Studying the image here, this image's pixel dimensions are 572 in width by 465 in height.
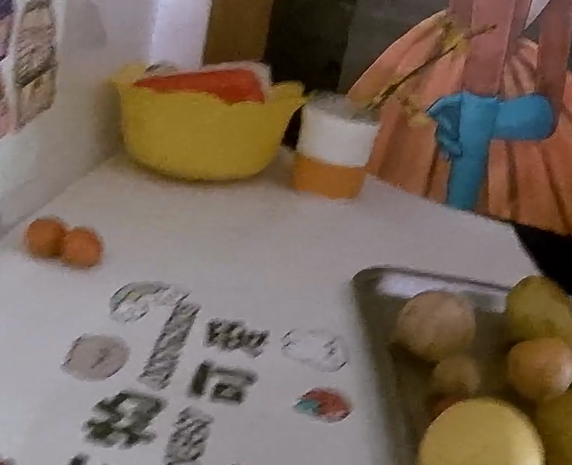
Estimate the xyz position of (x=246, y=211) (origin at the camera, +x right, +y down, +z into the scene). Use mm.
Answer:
(-37, -21, 529)

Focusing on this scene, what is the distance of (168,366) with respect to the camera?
0.965 feet

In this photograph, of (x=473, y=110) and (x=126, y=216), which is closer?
(x=126, y=216)

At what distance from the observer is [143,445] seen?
0.771ft

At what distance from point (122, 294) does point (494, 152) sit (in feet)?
2.706

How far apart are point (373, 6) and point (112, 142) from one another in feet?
1.678

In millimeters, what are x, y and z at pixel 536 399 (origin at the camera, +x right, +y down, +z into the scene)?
(161, 98, 317)

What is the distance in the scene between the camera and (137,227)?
457 millimetres

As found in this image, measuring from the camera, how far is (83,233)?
1.225ft

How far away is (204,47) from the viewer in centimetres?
69.5

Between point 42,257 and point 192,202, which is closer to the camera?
point 42,257

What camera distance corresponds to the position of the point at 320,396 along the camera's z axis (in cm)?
29.7

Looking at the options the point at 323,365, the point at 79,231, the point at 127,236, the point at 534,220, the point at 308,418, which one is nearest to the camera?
the point at 308,418

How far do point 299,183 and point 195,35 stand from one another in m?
0.261

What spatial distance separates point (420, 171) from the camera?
99.7cm

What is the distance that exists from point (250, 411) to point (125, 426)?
66mm

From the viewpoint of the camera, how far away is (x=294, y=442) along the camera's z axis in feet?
0.847

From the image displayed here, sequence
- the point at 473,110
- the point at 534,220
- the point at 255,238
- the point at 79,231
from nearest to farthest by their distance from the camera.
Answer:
the point at 79,231
the point at 255,238
the point at 473,110
the point at 534,220

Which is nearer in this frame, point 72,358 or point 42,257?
point 72,358

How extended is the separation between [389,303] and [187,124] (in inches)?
10.00

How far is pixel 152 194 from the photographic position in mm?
530

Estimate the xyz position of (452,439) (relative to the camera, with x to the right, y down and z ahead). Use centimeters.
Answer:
(7.2, 8.5, 21.8)

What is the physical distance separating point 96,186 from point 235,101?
0.160m
